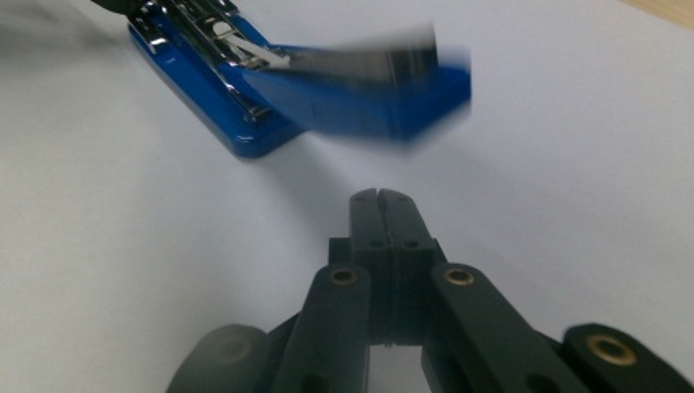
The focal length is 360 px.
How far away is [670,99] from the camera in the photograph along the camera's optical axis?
182mm

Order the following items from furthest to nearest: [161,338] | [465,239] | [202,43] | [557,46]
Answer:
[557,46] > [202,43] > [465,239] > [161,338]

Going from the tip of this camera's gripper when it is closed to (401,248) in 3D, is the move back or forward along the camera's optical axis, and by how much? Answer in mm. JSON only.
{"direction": "back", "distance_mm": 36}

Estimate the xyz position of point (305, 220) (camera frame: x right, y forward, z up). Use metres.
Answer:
(-0.017, 0.144, -0.010)

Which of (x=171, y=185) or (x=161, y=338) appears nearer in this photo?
(x=161, y=338)

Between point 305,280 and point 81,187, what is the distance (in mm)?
107

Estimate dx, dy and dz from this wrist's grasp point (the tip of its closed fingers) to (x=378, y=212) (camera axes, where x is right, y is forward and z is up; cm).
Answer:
(0.0, -2.0, 0.2)

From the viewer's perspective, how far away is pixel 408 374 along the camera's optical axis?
114 mm

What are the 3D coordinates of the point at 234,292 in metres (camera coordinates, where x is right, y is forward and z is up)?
(-0.040, 0.128, -0.035)

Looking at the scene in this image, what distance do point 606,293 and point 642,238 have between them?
0.032 meters

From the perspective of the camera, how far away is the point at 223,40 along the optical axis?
0.164 m

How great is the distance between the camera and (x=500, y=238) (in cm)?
14.0

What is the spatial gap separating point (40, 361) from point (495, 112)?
208 millimetres

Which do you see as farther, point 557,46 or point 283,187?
point 557,46

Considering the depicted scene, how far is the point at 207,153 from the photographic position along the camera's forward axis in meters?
0.162

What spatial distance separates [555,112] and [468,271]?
14.5 centimetres

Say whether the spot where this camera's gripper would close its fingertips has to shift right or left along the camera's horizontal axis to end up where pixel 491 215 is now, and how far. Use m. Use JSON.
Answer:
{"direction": "right", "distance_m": 0.051}

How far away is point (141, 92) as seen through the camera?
0.184 meters

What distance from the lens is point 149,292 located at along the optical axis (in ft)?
0.420

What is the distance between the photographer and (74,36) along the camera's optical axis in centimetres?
20.9

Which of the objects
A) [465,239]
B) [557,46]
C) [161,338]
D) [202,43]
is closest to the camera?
[161,338]

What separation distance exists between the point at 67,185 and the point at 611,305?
22.1cm

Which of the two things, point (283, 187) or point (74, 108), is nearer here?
point (283, 187)

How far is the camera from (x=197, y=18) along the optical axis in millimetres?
174

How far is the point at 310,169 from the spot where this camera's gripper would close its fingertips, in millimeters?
55

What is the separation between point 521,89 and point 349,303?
0.565 ft

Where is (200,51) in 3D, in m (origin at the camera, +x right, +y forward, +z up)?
(-0.069, 0.167, 0.068)
